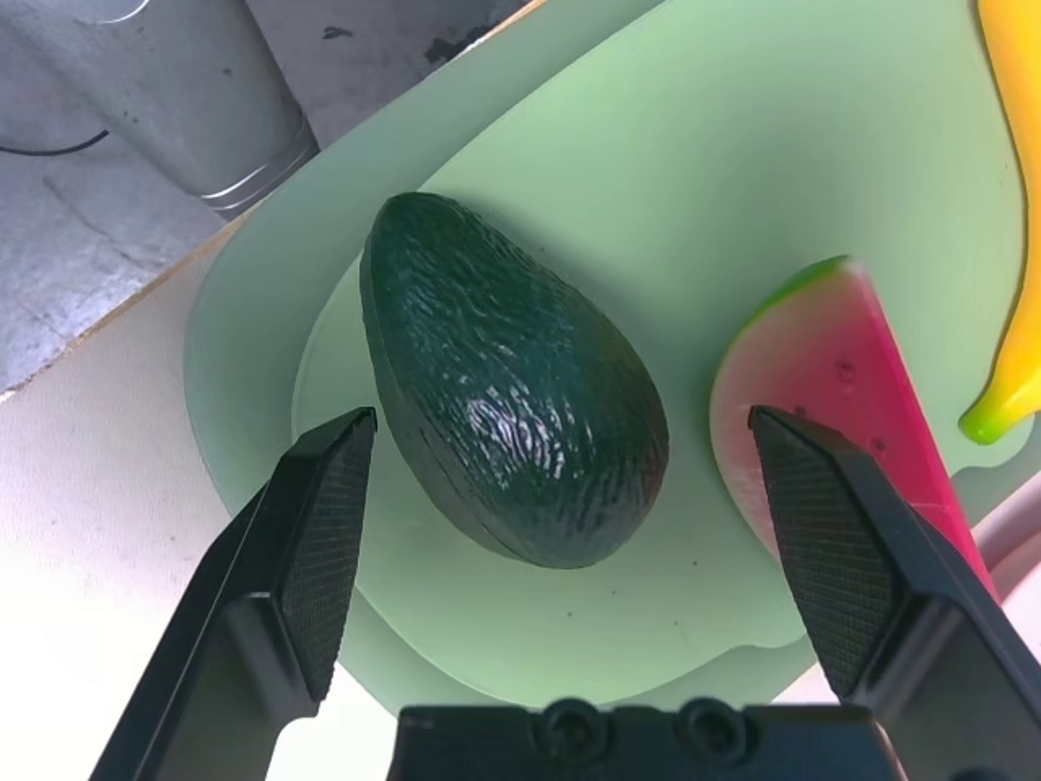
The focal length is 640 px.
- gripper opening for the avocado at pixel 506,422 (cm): 6
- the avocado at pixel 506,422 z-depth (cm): 13
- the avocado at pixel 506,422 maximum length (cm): 9
